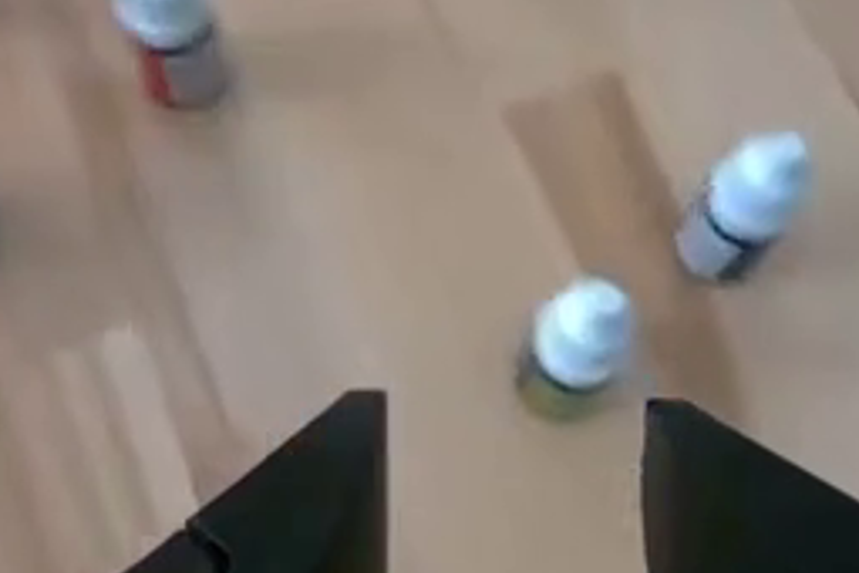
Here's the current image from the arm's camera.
Suppose someone pokes the small white-capped bottle located at (746, 207) so it slides right in the picture; does it go away from the centre or toward the centre of the frame? away from the centre
If only the right half of the picture were kept, would the small white-capped bottle located at (746, 207) be cropped out? no
In a 1x2 grid whose cells are indexed by increasing x, which cell contains the white cap located at (581, 325), column 1 or column 0? column 1
